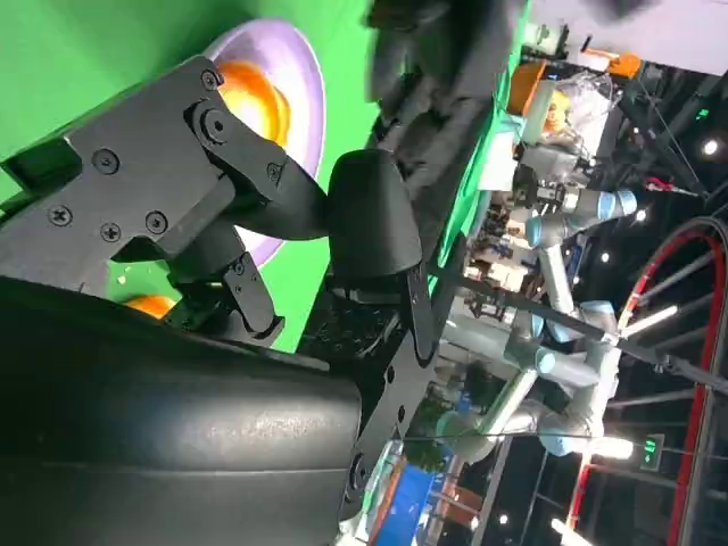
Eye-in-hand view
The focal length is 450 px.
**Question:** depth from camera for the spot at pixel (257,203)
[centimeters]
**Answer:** Roughly 10.8 centimeters

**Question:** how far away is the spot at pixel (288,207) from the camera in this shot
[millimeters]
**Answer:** Roughly 115 millimeters

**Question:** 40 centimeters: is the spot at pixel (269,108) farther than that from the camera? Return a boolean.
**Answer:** False

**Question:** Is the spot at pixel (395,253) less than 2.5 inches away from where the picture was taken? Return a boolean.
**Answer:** False

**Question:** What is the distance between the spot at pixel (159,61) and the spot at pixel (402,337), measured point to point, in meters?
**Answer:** Roughly 0.228 meters

